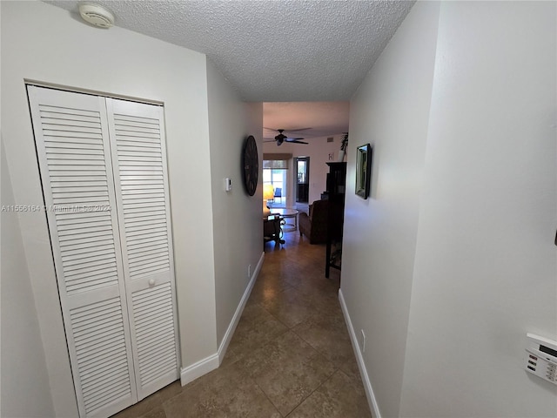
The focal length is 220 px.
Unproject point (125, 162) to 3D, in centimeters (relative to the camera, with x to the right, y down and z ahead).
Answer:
(-88, -27, 128)

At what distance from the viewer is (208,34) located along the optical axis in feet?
4.01

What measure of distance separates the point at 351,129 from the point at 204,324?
90.6 inches

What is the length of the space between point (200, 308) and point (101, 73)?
1559mm

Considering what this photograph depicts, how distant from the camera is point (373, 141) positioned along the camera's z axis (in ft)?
5.14

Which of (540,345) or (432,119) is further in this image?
(432,119)

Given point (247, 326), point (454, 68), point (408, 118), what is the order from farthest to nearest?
point (247, 326)
point (408, 118)
point (454, 68)

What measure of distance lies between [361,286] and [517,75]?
1.51 metres

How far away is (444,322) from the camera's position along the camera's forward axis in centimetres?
88

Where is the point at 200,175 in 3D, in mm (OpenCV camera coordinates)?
(-526, -226, 1498)

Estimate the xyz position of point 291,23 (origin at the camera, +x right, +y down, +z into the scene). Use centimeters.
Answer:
(6, -94, 112)

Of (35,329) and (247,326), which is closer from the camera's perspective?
(35,329)

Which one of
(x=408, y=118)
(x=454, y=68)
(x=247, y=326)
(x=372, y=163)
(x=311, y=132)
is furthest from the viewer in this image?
(x=311, y=132)

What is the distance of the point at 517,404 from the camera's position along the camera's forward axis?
0.69m

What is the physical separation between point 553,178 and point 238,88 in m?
2.09

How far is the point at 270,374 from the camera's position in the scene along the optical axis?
1.71m

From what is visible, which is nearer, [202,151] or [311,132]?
[202,151]

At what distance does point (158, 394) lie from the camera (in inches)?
61.2

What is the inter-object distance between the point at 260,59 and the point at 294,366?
7.56 feet

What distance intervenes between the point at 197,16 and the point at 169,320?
183cm

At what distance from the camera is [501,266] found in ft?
2.31

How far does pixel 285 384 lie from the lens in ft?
5.36

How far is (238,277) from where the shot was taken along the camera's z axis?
2.33 m
